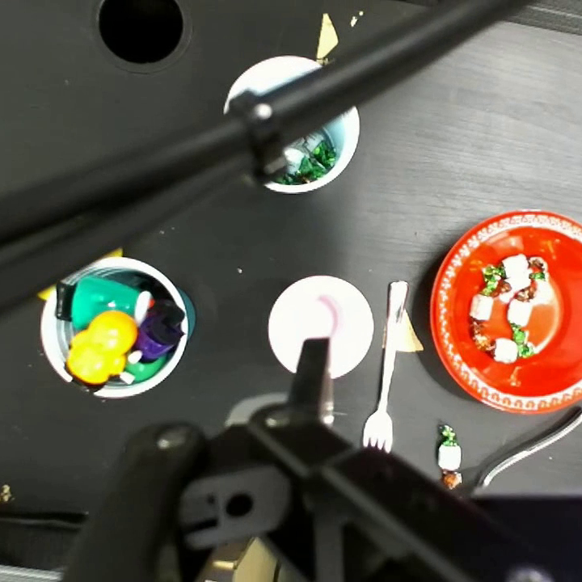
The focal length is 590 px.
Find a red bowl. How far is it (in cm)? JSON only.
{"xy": [579, 324], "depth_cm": 55.3}
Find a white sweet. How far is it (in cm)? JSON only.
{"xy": [504, 352], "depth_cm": 55.1}
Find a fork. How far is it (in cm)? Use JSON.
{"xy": [378, 423], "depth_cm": 55.3}
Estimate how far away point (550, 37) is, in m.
0.564
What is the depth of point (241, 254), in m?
0.537
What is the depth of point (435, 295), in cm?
50.7
